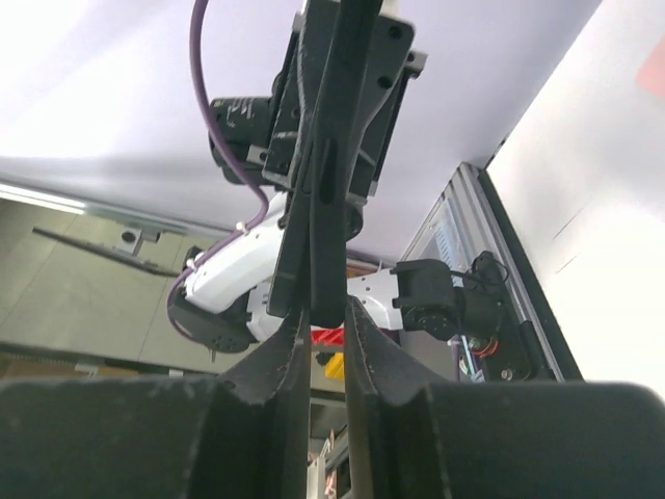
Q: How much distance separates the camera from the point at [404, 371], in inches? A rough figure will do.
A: Around 3 inches.
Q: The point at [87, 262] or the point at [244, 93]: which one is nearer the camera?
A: The point at [244, 93].
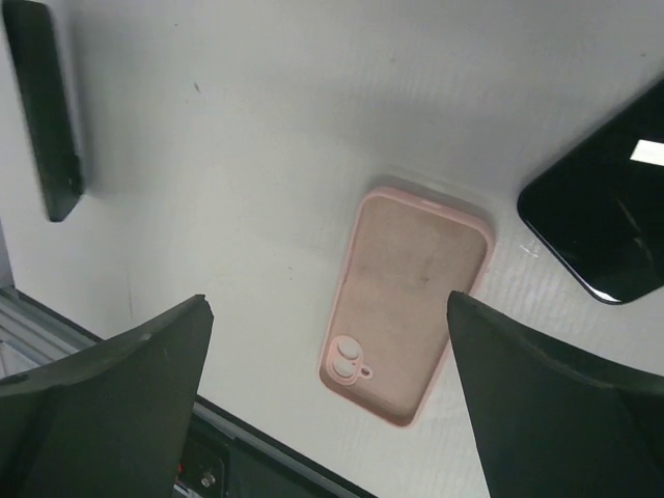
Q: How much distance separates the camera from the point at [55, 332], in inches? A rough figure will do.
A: Around 19 inches.
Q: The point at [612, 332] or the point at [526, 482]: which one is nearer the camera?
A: The point at [526, 482].
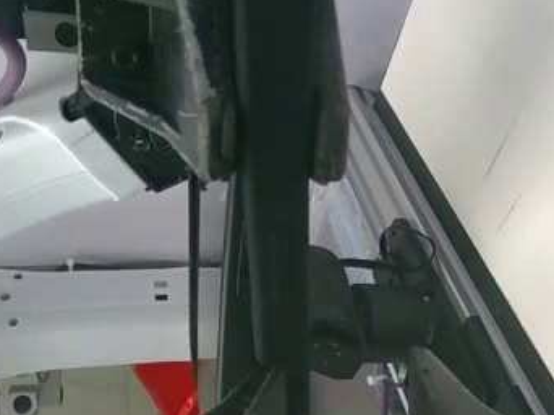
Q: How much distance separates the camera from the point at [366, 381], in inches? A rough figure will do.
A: Around 23 inches.
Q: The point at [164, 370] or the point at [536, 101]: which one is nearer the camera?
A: The point at [536, 101].
